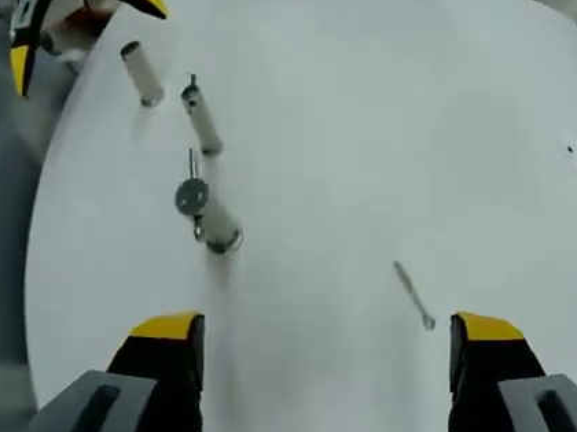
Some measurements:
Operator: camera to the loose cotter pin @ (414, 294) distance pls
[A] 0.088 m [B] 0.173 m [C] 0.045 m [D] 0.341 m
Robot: B
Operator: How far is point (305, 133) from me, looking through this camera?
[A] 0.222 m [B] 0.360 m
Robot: A
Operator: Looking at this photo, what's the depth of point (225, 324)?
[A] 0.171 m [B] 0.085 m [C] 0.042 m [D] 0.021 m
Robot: A
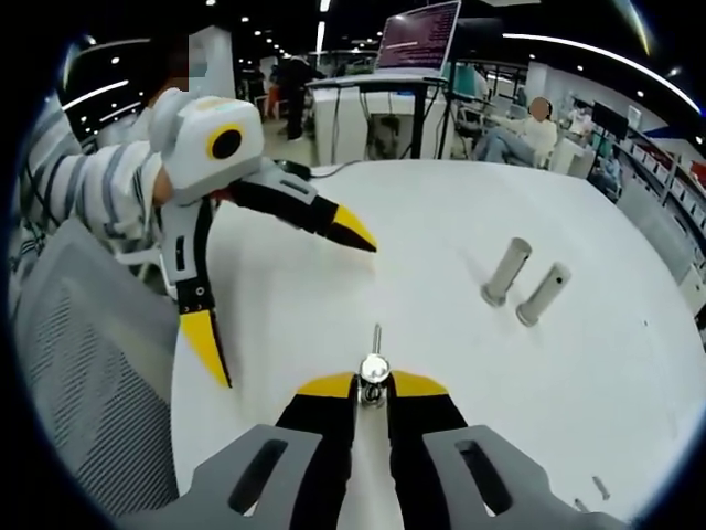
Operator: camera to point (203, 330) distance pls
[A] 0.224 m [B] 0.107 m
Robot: B
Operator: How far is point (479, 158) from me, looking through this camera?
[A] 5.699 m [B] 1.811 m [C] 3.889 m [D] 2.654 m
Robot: B
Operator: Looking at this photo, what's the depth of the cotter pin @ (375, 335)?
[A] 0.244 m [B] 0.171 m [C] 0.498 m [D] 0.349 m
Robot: B
